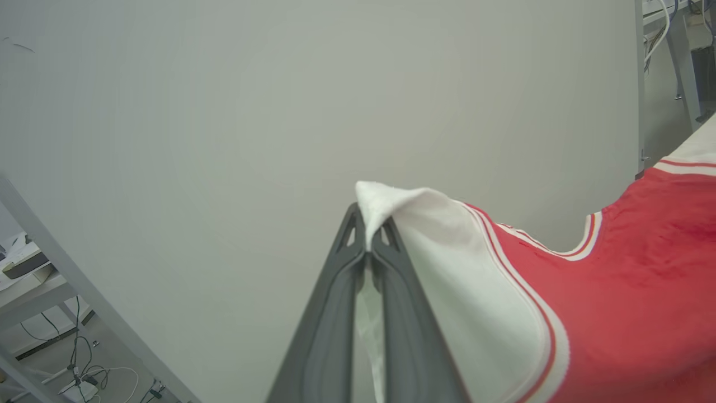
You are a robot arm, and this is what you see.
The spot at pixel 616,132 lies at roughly 58 centimetres from the camera.
